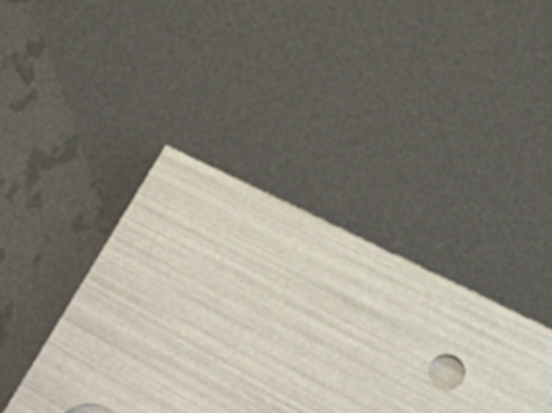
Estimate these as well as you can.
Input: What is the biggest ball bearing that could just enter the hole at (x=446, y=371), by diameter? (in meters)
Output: 0.008
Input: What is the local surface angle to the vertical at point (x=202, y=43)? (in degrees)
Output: 90
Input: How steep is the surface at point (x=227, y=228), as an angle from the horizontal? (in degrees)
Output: 0
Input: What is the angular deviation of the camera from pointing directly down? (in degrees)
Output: 23
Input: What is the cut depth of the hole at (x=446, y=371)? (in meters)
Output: 0.004
